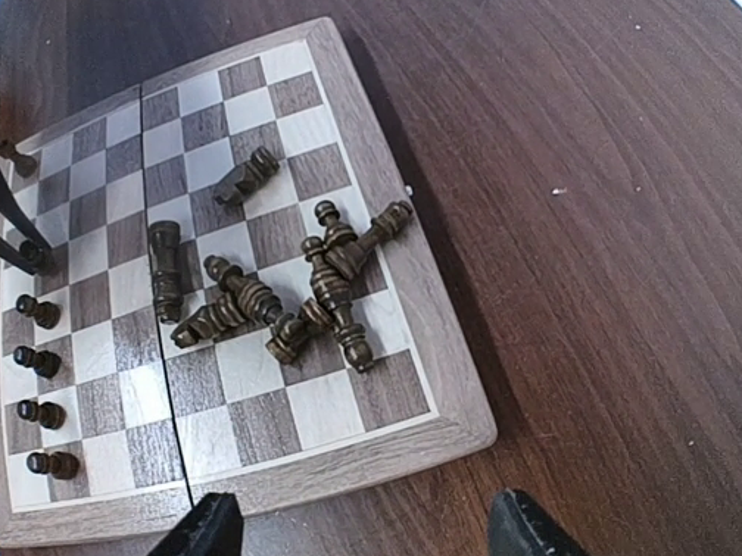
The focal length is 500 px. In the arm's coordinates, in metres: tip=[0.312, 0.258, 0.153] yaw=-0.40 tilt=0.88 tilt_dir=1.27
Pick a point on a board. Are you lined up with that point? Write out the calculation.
Board: pixel (167, 422)
Spot straight below the gripper: (399, 498)
Error right in the image ≈ -0.110 m
Error up in the image ≈ 0.034 m
Image right, in the arm's axes = (cos(yaw), sin(yaw)) = (cos(-0.40), sin(-0.40)) = (0.921, -0.389)
Image up, in the arm's axes = (-sin(yaw), cos(yaw)) = (0.389, 0.921)
Move = error right × image right + error up × image up = -0.110 × (0.921, -0.389) + 0.034 × (0.389, 0.921) = (-0.088, 0.074) m
New position = tip + move = (0.312, 0.258) + (-0.088, 0.074) = (0.224, 0.332) m
Length of the move = √((-0.088)² + 0.074²) = 0.115 m
Lined up (within 0.02 m)? 0.115 ≥ 0.02, so no
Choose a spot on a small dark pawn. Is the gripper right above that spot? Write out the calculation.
Small dark pawn: pixel (49, 415)
Spot straight below the gripper: (399, 498)
Error right in the image ≈ -0.179 m
Error up in the image ≈ 0.031 m
Image right, in the arm's axes = (cos(yaw), sin(yaw)) = (cos(-0.40), sin(-0.40)) = (0.921, -0.389)
Image up, in the arm's axes = (-sin(yaw), cos(yaw)) = (0.389, 0.921)
Move = error right × image right + error up × image up = -0.179 × (0.921, -0.389) + 0.031 × (0.389, 0.921) = (-0.153, 0.098) m
New position = tip + move = (0.312, 0.258) + (-0.153, 0.098) = (0.159, 0.356) m
Length of the move = √((-0.153)² + 0.098²) = 0.182 m
Lined up (within 0.02 m)? 0.182 ≥ 0.02, so no
